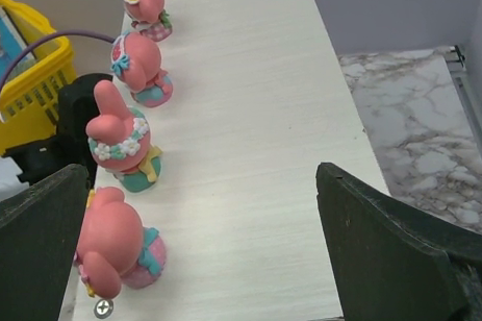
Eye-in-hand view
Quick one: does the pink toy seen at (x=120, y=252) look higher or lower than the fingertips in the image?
Lower
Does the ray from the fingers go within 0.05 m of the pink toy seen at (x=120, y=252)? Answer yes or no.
No
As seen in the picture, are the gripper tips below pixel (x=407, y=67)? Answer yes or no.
Yes
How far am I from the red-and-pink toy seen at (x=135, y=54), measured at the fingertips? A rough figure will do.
Roughly 18 cm
